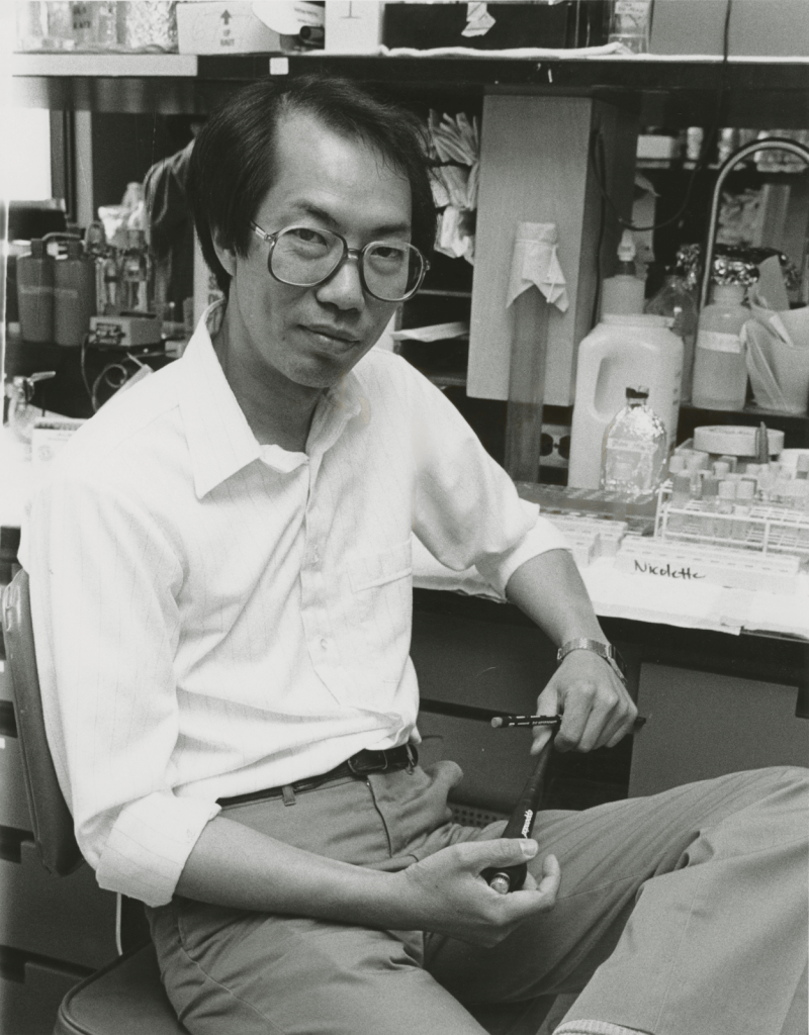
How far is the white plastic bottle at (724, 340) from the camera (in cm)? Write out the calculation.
Opposite edges: (726, 284), (717, 409)
Physical size ≈ 24.8 cm
Size in the image = sqrt((726 - 717)^2 + (409 - 284)^2) = 125 px
Focal length ≈ 1140 px
Distance = focal length * physical size / size in the image = 1140 * 24.8 / 125 = 226.2 cm
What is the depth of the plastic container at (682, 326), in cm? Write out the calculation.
Opposite edges: (649, 301), (689, 401)
Physical size ≈ 23.0 cm
Size in the image = sqrt((689 - 649)^2 + (401 - 301)^2) = 108 px
Distance = focal length * physical size / size in the image = 1140 * 23.0 / 108 = 242.8 cm
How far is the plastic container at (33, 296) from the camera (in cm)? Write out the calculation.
Opposite edges: (35, 239), (35, 342)
Physical size ≈ 24.0 cm
Size in the image = 342 - 239 = 103 px
Distance = focal length * physical size / size in the image = 1140 * 24.0 / 103 = 265.6 cm
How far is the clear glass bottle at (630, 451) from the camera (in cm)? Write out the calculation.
Opposite edges: (640, 388), (630, 501)
Physical size ≈ 21.1 cm
Size in the image = sqrt((640 - 630)^2 + (501 - 388)^2) = 113 px
Distance = focal length * physical size / size in the image = 1140 * 21.1 / 113 = 212.9 cm
